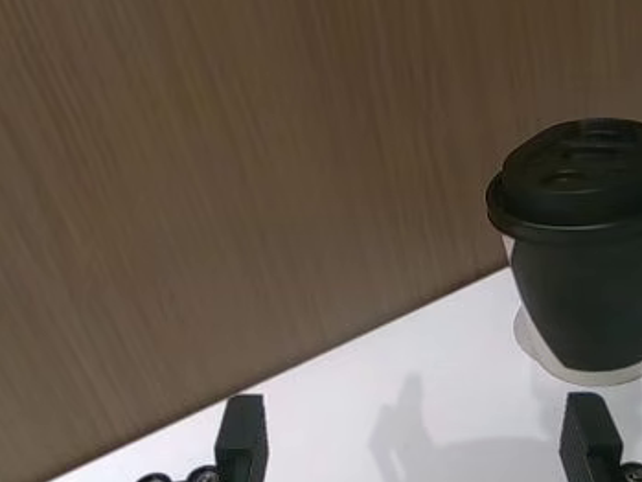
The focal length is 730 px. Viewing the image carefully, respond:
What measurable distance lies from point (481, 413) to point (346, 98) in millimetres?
173

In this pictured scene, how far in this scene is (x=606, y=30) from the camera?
0.42m

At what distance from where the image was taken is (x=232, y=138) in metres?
0.36

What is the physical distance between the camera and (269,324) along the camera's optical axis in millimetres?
408

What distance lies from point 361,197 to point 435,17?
0.10 metres

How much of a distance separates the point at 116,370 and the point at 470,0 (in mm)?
269

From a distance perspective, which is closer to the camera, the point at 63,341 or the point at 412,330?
the point at 63,341

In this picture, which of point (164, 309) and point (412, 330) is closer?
point (164, 309)

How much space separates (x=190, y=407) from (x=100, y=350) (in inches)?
2.44

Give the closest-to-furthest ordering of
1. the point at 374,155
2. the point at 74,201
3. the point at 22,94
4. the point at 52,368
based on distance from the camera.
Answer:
the point at 22,94, the point at 74,201, the point at 52,368, the point at 374,155

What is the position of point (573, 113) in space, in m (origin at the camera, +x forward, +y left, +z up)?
(0.435, -0.155, 0.079)

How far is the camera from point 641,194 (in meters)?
0.28

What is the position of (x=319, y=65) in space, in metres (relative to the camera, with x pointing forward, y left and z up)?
(0.367, 0.000, 0.088)

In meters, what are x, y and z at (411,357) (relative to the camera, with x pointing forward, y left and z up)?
(0.395, -0.050, -0.064)

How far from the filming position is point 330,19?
1.184 feet

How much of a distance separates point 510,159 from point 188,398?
0.713 feet

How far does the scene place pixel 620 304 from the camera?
302mm

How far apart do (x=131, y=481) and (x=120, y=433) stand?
0.04 metres

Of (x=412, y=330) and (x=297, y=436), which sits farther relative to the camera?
(x=412, y=330)

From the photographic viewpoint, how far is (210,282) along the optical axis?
0.39 m

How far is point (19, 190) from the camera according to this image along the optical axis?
0.34 meters

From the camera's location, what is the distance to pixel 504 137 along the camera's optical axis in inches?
16.66

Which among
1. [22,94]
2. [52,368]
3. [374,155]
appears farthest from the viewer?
[374,155]
